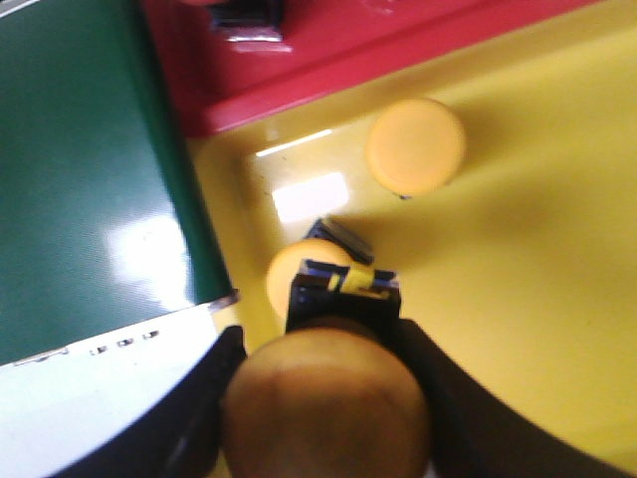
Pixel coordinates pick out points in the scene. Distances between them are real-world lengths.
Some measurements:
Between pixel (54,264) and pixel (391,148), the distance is 16.3 centimetres.
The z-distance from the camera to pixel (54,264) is 22.8 centimetres.
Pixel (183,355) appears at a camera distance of 29.8 centimetres.
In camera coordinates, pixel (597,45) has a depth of 24.2 centimetres.
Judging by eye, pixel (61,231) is 22.6 centimetres from the camera.
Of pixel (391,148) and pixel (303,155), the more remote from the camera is pixel (303,155).
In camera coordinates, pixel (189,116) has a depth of 24.3 centimetres.
